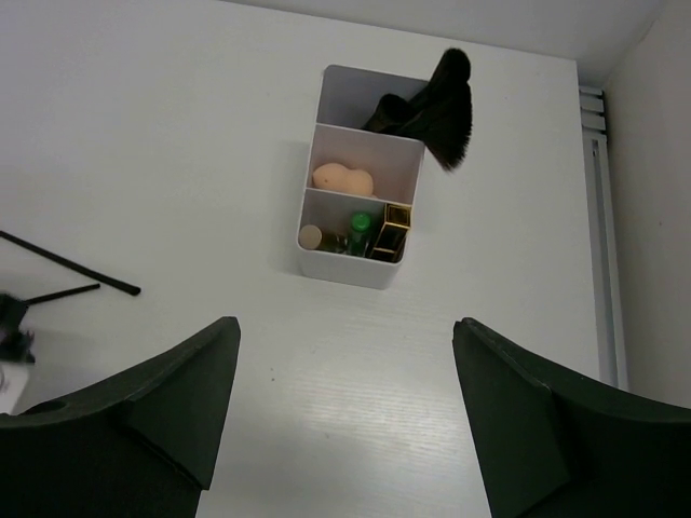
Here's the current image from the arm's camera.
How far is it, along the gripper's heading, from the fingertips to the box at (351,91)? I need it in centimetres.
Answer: 28.1
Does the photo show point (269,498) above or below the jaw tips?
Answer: below
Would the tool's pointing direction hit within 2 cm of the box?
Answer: nope
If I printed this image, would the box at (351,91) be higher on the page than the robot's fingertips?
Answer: yep
